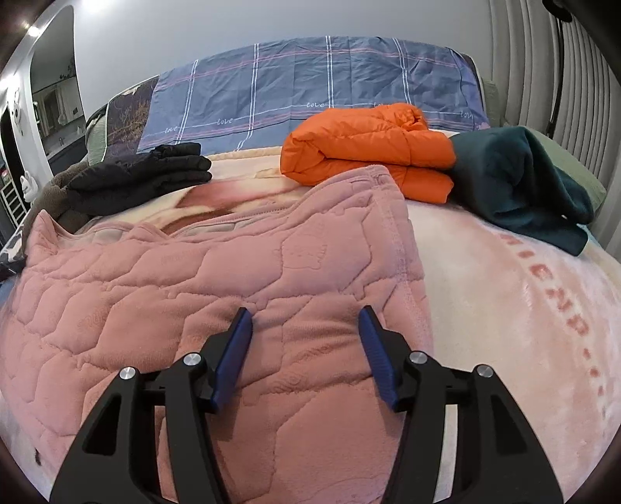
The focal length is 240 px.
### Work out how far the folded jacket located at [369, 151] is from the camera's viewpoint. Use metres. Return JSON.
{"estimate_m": 0.246}

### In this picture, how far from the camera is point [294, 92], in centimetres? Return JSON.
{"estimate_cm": 78.3}

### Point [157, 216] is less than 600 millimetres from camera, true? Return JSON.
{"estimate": true}

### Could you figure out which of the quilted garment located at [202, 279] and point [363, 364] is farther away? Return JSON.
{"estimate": "quilted garment located at [202, 279]"}

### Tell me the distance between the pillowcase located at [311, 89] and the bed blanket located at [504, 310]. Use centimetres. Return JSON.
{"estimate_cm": 94.5}

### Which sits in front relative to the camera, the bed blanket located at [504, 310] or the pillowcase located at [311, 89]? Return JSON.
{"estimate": "bed blanket"}

